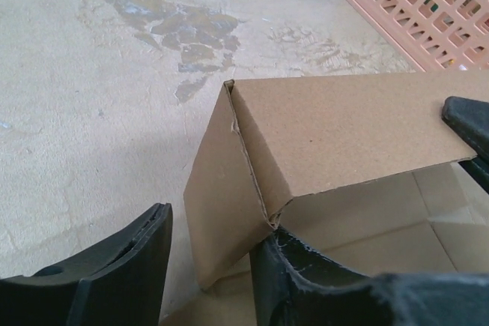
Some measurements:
Q: Is the peach perforated file organizer located at 457,18 closest to the left or right edge of the photo?
a) right b) left
A: a)
Q: Does the left side of the frame lie nearer to the brown cardboard paper box located at 329,151 than the right side does?
a) yes b) no
A: b)
